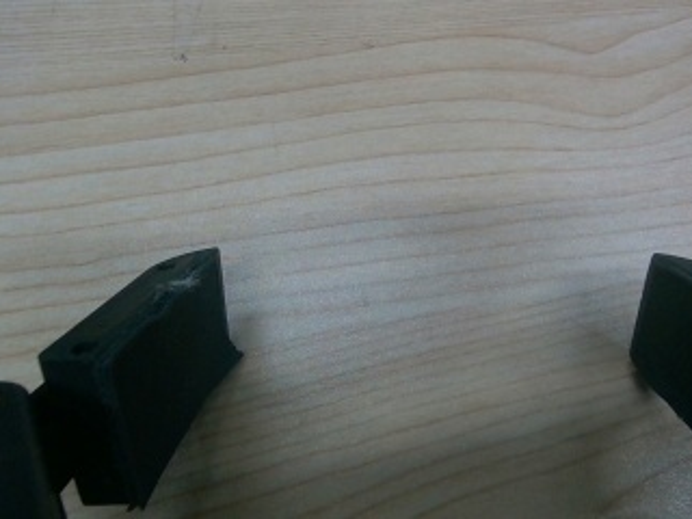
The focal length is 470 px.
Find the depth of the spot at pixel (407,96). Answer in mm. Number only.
131

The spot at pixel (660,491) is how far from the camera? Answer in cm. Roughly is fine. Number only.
8

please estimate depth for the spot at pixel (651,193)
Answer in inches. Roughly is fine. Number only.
4

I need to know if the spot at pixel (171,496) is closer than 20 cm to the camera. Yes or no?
yes

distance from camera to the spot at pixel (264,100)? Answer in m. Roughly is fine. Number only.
0.13

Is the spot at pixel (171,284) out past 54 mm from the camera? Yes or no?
yes

